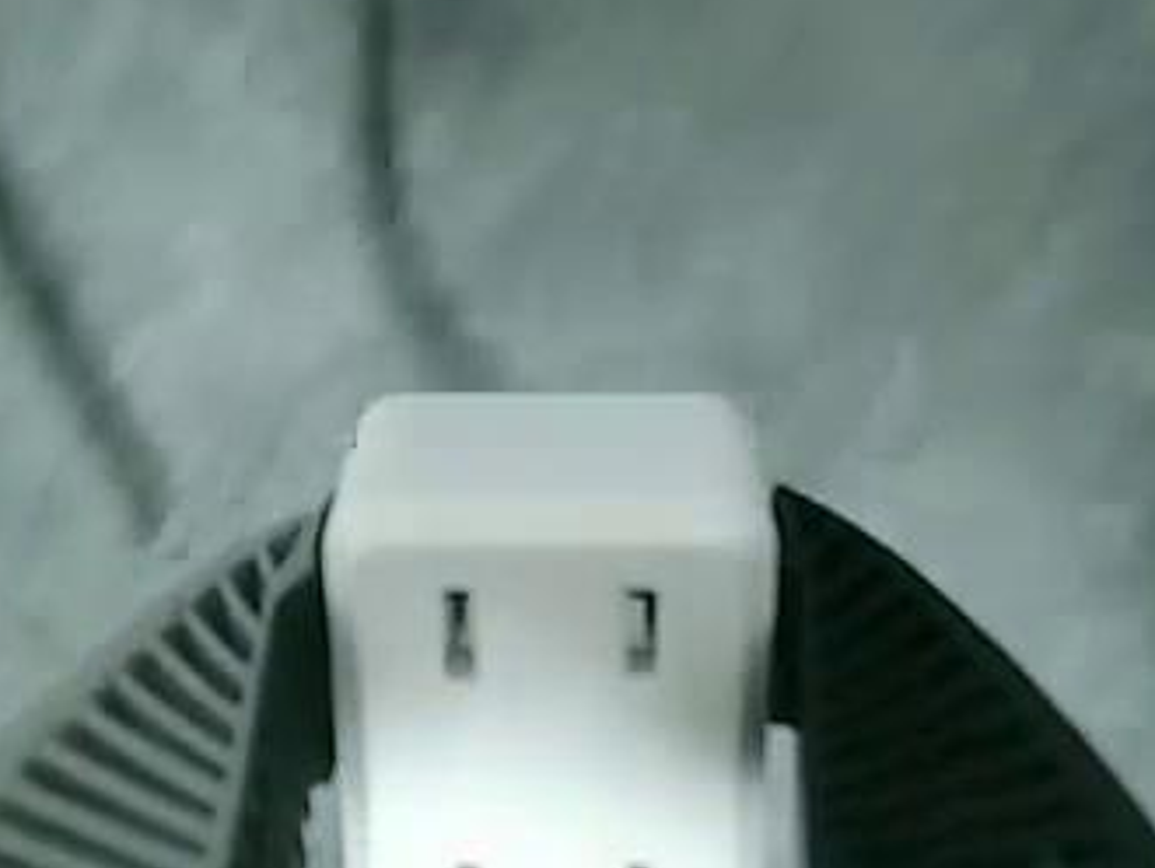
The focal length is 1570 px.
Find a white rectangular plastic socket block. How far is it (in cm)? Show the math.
Position in the image: (547, 561)
Opposite edges: (341, 747), (761, 747)
Size in pixels = 761 - 341 = 420 px
Real size ≈ 3.0 cm
Depth = focal length × real size / size in pixels = 1570 × 3.0 / 420 = 11.2 cm
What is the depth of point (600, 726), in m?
0.11
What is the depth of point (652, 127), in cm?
21.9
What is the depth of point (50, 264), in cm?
23.4
